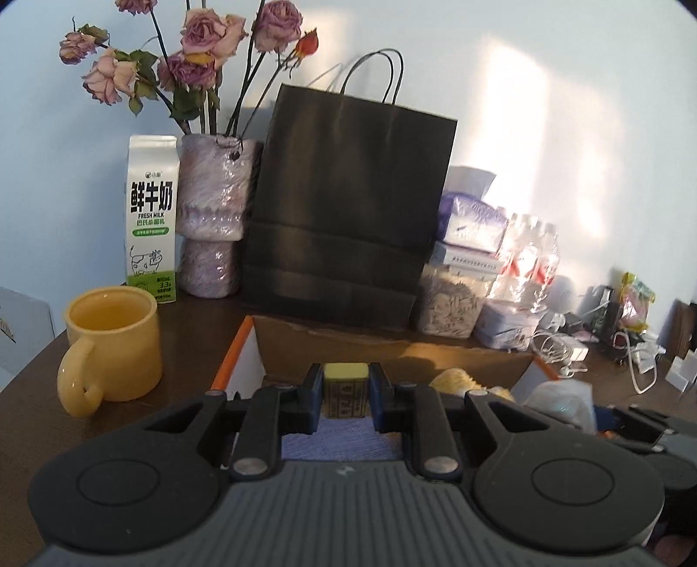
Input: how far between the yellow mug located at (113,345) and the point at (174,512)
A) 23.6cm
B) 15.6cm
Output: A
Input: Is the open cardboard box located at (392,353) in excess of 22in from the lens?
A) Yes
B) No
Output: B
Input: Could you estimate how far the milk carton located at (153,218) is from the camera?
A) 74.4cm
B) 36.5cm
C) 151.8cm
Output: B
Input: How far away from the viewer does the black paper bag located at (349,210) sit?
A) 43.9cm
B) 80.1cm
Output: A
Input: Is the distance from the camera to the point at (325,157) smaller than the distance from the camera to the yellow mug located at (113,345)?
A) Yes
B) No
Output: B
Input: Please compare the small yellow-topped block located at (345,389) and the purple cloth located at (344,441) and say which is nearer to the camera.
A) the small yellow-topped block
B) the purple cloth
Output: A
